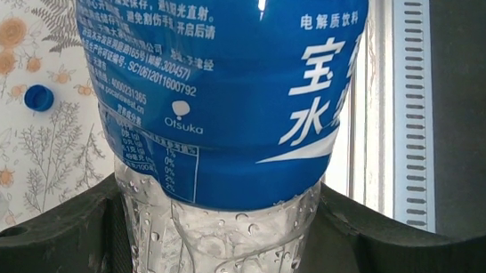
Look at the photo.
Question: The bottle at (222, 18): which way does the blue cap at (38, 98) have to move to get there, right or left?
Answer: Right

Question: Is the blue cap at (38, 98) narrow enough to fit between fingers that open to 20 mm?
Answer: No

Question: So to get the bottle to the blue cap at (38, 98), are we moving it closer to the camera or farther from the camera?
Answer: Farther

